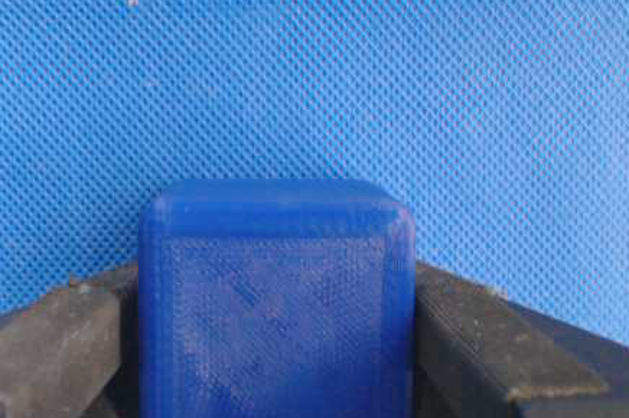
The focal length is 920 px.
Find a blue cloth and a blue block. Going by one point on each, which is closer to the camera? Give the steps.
Blue cloth: pixel (518, 67), depth ≈ 16.7 cm
Blue block: pixel (279, 283), depth ≈ 12.6 cm
Compare the depths: 12.6 < 16.7
Answer: blue block
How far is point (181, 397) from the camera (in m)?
0.128
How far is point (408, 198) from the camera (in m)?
0.171
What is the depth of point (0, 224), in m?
0.170
